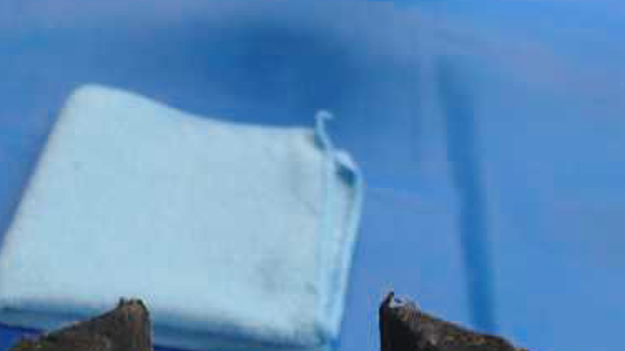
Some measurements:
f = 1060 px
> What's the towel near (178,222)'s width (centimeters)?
Approximately 15.6 centimeters
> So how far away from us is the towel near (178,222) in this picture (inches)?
Approximately 18.9 inches
